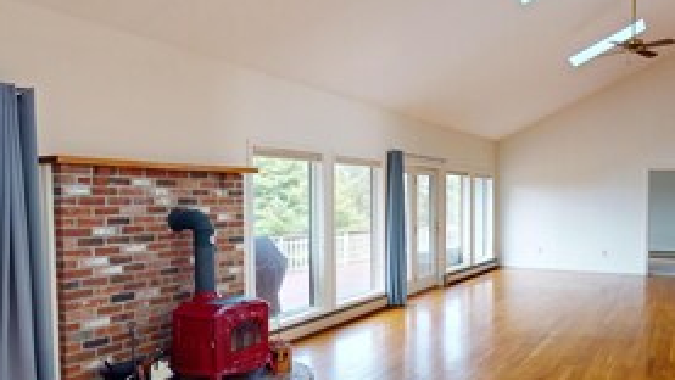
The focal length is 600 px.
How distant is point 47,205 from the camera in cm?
381

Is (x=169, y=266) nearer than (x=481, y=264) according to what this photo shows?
Yes

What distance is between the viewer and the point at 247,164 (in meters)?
5.39

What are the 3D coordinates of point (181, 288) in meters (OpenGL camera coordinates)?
(-1.11, -0.75, -4.61)

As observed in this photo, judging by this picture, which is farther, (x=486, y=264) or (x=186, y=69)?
(x=486, y=264)

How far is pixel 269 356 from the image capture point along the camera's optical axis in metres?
4.49

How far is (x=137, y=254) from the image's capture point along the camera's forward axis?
4.28m

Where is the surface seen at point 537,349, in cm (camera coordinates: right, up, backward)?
(186, -148, -522)

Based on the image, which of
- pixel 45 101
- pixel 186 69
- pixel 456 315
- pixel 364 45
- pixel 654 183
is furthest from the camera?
pixel 654 183

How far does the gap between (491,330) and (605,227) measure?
5184 mm

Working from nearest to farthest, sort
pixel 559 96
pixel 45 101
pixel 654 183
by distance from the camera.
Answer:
pixel 45 101 < pixel 559 96 < pixel 654 183

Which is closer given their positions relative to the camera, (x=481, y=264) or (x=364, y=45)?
(x=364, y=45)

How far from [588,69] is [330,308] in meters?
5.60

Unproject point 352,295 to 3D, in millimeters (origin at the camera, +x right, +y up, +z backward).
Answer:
(225, -1272, -7047)

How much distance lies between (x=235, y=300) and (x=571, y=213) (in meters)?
7.95

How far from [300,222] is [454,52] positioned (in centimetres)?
248

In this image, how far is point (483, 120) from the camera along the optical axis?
952 cm

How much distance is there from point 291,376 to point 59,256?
174cm

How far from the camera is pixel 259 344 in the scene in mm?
4267

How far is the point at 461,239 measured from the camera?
1031cm

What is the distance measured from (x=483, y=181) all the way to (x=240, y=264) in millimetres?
6787

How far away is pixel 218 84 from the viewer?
16.7 feet

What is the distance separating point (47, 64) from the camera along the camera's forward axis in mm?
3846
